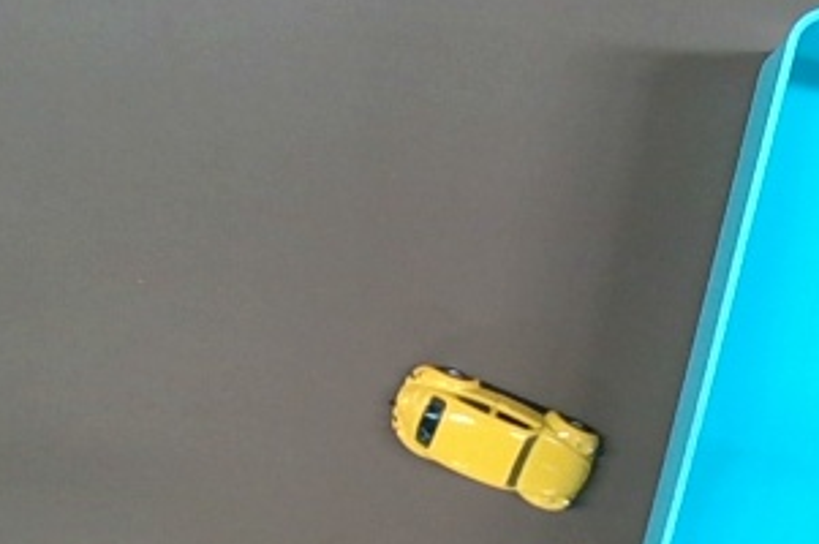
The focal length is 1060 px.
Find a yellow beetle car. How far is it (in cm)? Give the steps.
Pixel: (485, 433)
Endpoints: (398, 395), (586, 476)
Span in the image = sqrt((586 - 398)**2 + (476 - 395)**2) = 205 px
Real span ~ 10.3 cm
Depth = focal length * real span / span in the image = 1060 * 10.3 / 205 = 53.3 cm
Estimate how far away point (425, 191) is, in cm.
52.2
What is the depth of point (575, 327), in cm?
53.8
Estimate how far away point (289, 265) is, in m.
0.535
